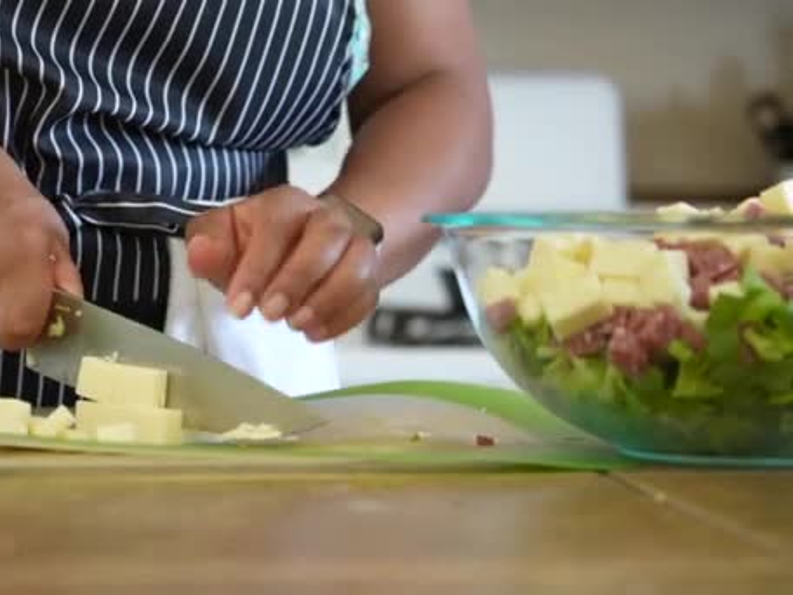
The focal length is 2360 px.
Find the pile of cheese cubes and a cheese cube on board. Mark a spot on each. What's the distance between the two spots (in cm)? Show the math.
Pile of cheese cubes: at (96, 409), depth ≈ 134.7 cm
Cheese cube on board: at (133, 416), depth ≈ 133.6 cm
Gap in the image plane ≈ 2.2 cm
Depth gap = 134.7 - 133.6 = 1.1 cm
Distance = sqrt(gap in the image plane^2 + depth gap^2) = sqrt(2.2^2 + 1.1^2) = 2.5 cm
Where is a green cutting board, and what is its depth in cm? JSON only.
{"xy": [338, 444], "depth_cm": 132.7}
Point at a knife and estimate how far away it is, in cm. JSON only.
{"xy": [146, 347], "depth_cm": 139.6}
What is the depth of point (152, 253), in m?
1.573
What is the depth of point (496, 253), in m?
1.297
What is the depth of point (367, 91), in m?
1.816
